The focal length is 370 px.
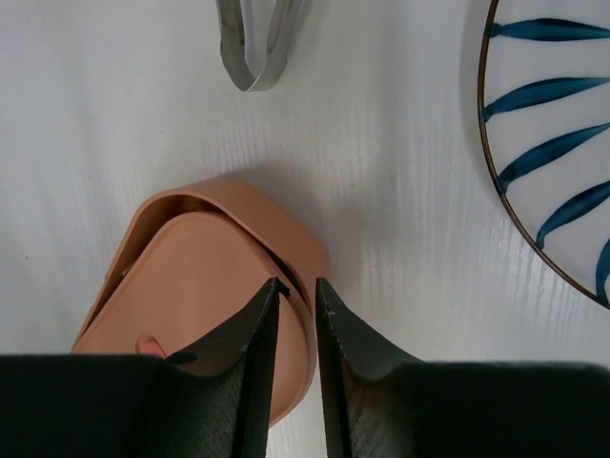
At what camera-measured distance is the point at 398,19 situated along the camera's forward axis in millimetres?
152

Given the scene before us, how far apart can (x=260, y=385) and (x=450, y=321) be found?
0.13 m

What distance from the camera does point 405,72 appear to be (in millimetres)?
157

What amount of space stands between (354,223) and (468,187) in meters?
0.06

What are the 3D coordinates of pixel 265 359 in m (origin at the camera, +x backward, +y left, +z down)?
(-0.094, 0.010, 0.032)

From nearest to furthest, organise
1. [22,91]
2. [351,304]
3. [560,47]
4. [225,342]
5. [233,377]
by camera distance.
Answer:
[233,377], [225,342], [560,47], [351,304], [22,91]

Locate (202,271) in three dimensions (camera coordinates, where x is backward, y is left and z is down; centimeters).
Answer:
(-16.7, 4.6, 1.8)

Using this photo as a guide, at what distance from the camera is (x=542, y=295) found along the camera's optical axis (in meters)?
0.17

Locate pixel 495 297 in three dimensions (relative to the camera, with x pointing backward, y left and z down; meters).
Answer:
(-0.174, -0.089, 0.030)

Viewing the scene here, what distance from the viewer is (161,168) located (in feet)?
0.70

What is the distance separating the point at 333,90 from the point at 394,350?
0.414ft

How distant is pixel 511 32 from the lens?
0.13 meters

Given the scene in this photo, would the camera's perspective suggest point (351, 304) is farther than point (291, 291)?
Yes

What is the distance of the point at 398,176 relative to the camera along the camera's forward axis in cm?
17.2

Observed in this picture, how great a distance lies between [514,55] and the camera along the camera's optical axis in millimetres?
136

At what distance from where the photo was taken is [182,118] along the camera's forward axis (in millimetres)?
199

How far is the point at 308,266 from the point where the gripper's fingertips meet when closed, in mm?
18

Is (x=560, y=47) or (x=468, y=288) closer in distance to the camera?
(x=560, y=47)

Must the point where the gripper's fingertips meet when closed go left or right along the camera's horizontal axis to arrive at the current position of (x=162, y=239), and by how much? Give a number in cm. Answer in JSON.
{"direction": "left", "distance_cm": 6.2}

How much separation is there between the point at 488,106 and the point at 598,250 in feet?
0.24

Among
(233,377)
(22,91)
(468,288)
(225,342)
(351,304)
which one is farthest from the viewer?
(22,91)

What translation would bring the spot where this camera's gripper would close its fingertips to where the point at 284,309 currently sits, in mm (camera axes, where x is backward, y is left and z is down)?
(-1, 4, 11)

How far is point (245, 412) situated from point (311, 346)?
9.6cm

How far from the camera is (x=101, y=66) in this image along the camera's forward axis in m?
0.21

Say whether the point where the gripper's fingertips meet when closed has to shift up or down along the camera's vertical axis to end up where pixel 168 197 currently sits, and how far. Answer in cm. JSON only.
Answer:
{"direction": "up", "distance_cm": 3.6}

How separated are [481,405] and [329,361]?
0.06 meters

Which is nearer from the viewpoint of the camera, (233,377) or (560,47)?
(233,377)
